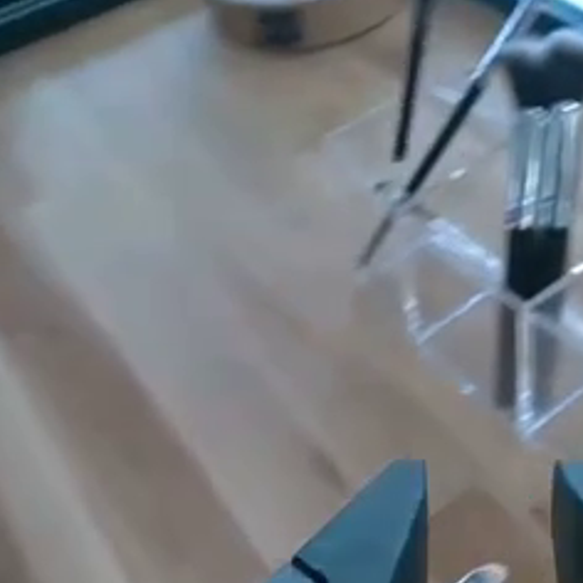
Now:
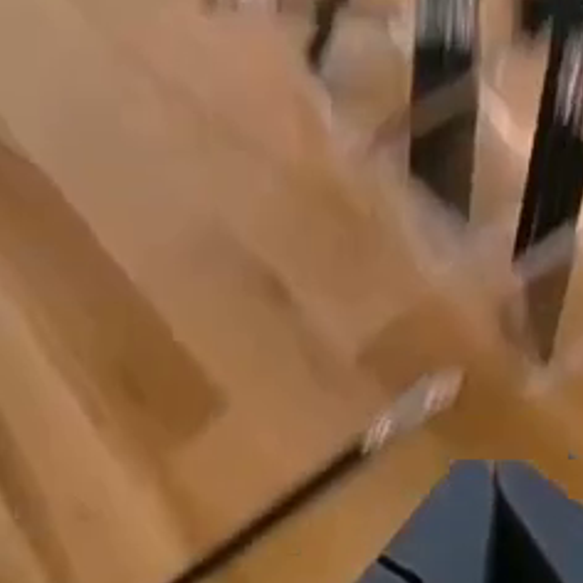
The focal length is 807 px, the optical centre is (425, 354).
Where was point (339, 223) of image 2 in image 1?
[393, 414]
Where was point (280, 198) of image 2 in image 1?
[337, 385]
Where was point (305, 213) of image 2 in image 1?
[360, 401]
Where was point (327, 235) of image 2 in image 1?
[381, 424]
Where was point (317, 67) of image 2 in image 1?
[378, 275]
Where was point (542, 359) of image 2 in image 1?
out of view
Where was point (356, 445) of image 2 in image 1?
out of view
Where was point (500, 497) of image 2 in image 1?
on the gripper
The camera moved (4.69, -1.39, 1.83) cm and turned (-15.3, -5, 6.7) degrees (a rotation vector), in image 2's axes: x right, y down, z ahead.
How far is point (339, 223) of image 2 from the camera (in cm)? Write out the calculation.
Same point in image 1: (393, 414)
Lens distortion: small
Without the rotation = (393, 414) rotated by (15.3, 5, -6.7) degrees = (458, 196)
Disparity in x = 458 - 339 = 119 px
Pixels from centre = 458 - 425 = 33 px
Depth = (focal length · move right - pixels from centre · move ahead) / disparity = (807 · 4.69 - 33 · 1.83) / 119 = (3784.83 - 60.39) / 119 = 3724.44 / 119 = 31.3 cm
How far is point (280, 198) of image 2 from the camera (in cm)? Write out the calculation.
Same point in image 1: (337, 385)
Lens distortion: small
Without the rotation = (337, 385) rotated by (15.3, 5, -6.7) degrees = (398, 173)
Disparity in x = 398 - 280 = 118 px
Pixels from centre = 398 - 425 = -27 px
Depth = (focal length · move right - pixels from centre · move ahead) / disparity = (807 · 4.69 - (-27) · 1.83) / 118 = (3784.83 - (-49.41)) / 118 = 3834.24 / 118 = 32.5 cm
